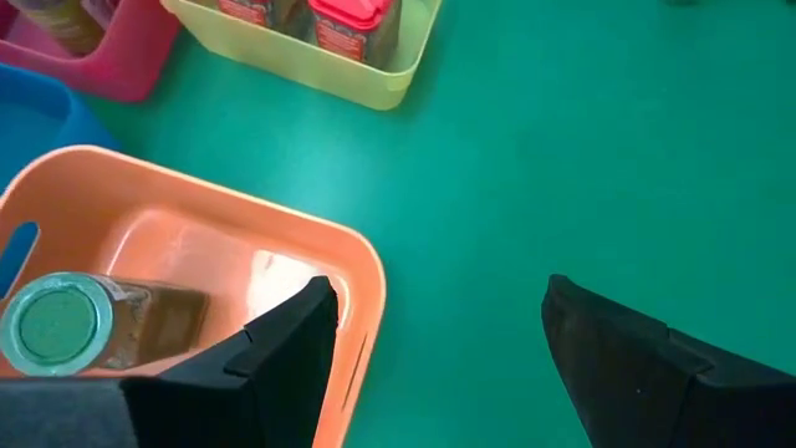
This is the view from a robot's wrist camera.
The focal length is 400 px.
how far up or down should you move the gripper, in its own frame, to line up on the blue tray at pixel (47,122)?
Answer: 2.8 centimeters up.
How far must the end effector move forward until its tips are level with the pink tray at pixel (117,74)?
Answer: About 18.7 centimeters.
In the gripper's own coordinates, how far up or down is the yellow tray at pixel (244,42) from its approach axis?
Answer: 8.1 centimeters up.
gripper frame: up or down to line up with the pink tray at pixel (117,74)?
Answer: Up.
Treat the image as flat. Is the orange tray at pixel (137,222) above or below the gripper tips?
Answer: Above.
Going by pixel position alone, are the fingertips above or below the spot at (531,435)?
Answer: Above.
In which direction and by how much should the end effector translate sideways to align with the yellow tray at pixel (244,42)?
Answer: 12.2 centimeters to the left.
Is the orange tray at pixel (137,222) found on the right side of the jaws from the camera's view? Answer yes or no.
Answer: No.
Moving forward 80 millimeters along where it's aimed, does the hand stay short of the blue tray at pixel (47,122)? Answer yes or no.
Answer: Yes.
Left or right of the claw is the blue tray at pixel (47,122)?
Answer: Left.
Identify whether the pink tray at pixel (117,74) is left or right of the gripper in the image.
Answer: Left.
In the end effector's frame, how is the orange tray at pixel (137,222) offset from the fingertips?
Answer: 19.6 centimeters to the left; 3.7 centimeters down; 16.8 centimeters forward.
